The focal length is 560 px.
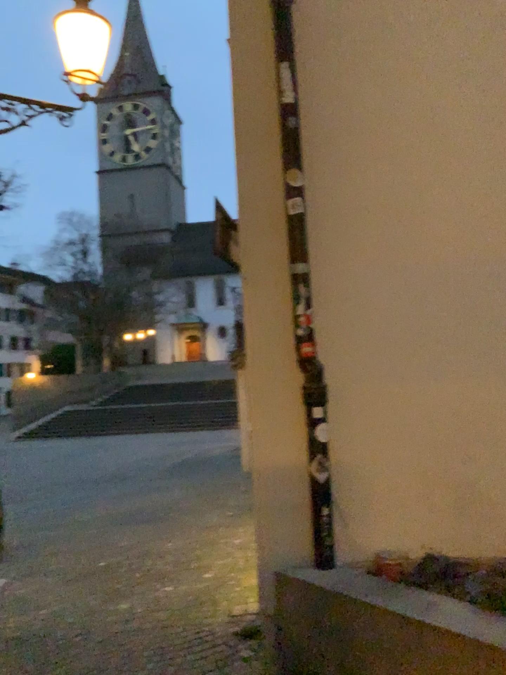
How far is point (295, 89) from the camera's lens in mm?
2924

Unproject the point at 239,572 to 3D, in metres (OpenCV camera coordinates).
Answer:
(-0.10, 1.95, 4.54)

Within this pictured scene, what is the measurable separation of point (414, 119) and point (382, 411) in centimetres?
149

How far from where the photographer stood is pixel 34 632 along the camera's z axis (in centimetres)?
382

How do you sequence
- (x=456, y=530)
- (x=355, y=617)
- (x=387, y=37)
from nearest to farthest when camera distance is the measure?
1. (x=355, y=617)
2. (x=456, y=530)
3. (x=387, y=37)

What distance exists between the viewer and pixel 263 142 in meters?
2.90

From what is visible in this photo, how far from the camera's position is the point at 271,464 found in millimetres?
2797

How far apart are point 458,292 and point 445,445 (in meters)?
0.75

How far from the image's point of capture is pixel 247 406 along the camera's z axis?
2.83 meters

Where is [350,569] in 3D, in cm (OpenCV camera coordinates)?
(47, 113, 267)

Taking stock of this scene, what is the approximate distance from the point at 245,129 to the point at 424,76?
0.95m

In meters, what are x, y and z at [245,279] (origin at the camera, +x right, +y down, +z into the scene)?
(-0.03, -0.26, 2.91)

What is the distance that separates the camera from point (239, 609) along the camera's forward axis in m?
3.82

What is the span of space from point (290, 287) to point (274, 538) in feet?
4.07

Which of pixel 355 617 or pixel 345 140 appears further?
pixel 345 140

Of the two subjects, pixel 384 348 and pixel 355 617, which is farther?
pixel 384 348

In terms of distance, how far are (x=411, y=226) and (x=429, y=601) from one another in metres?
1.71

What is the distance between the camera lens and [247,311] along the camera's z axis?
114 inches

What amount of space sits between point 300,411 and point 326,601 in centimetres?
86

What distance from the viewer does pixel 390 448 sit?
279 centimetres

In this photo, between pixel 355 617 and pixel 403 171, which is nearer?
pixel 355 617

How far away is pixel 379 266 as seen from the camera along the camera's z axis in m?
2.84

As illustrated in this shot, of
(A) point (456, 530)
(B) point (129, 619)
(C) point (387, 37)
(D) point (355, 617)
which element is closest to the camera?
(D) point (355, 617)
